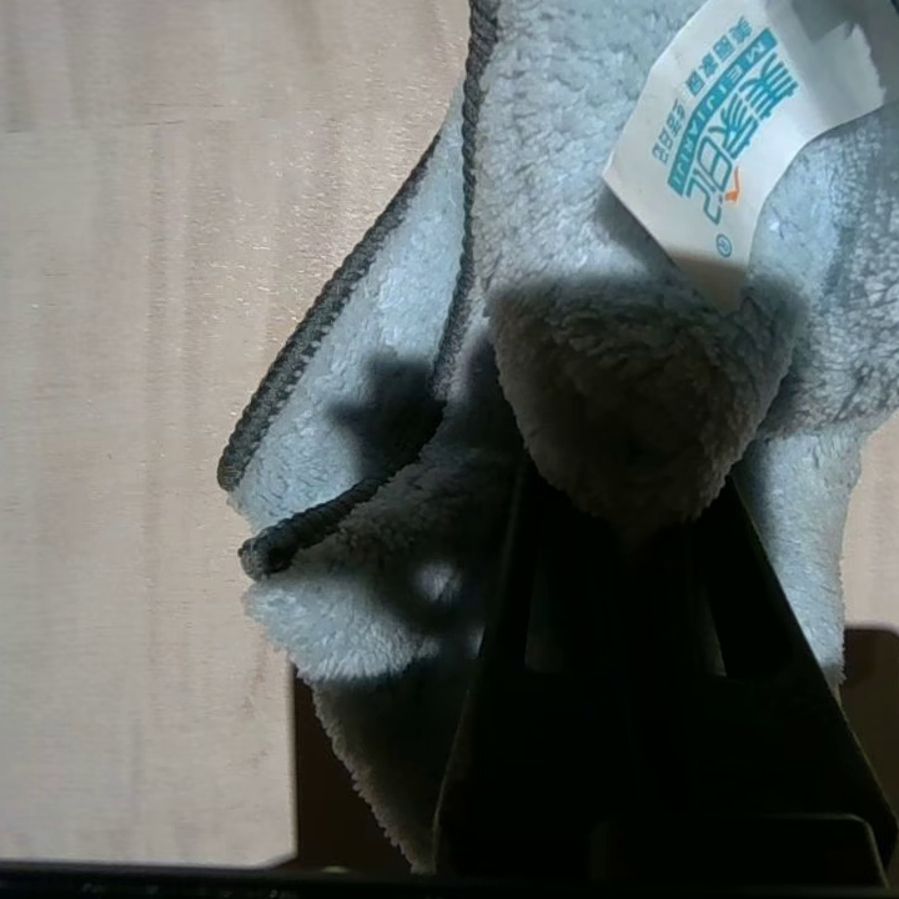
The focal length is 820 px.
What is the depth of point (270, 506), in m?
0.12
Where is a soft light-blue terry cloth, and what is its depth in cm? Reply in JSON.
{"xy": [897, 295], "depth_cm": 11.2}
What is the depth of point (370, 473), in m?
0.12
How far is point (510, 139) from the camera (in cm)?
10.5
